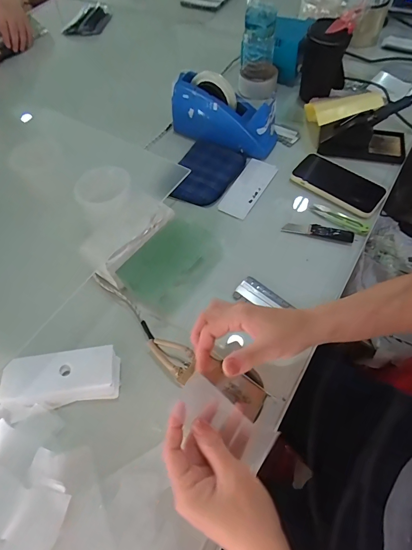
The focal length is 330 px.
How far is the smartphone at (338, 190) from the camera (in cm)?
58.7
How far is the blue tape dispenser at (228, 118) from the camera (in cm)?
63.8
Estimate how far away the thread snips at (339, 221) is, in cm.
55.8
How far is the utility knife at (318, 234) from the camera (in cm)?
55.2
